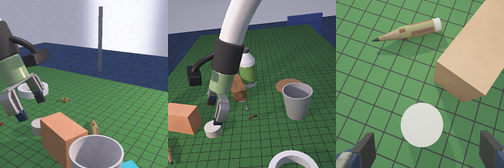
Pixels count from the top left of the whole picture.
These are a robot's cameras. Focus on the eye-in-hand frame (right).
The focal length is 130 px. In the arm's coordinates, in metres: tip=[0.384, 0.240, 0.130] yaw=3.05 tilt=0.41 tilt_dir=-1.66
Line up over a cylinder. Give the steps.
Cylinder: pixel (421, 125)
Going straight down, the gripper lands at: (427, 136)
Offset right in the picture ~ -0.006 m
Offset up in the picture ~ 0.012 m
Picture right, in the arm's axes = (cos(yaw), sin(yaw)) = (cos(3.05), sin(3.05)) = (-0.996, 0.091)
Picture up, in the arm's axes = (-sin(yaw), cos(yaw)) = (-0.091, -0.996)
Move = offset right * picture right + offset up * picture up = -0.006 * (-0.996, 0.091) + 0.012 * (-0.091, -0.996) = (0.005, -0.012) m
New position = tip + move = (0.384, 0.240) + (0.005, -0.012) = (0.389, 0.228) m
Distance to move = sqrt(0.005**2 + (-0.012)**2) = 0.013 m
Already lined up (within 0.02 m)? 0.013 < 0.02, so yes
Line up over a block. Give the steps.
Block: pixel (483, 48)
Going straight down, the gripper lands at: (427, 136)
Offset right in the picture ~ 0.052 m
Offset up in the picture ~ 0.080 m
Picture right, in the arm's axes = (cos(yaw), sin(yaw)) = (cos(3.05), sin(3.05)) = (-0.996, 0.091)
Picture up, in the arm's axes = (-sin(yaw), cos(yaw)) = (-0.091, -0.996)
Move = offset right * picture right + offset up * picture up = 0.052 * (-0.996, 0.091) + 0.080 * (-0.091, -0.996) = (-0.059, -0.075) m
New position = tip + move = (0.384, 0.240) + (-0.059, -0.075) = (0.325, 0.165) m
Distance to move = sqrt((-0.059)**2 + (-0.075)**2) = 0.095 m
Already lined up (within 0.02 m)? 0.095 >= 0.02, so no
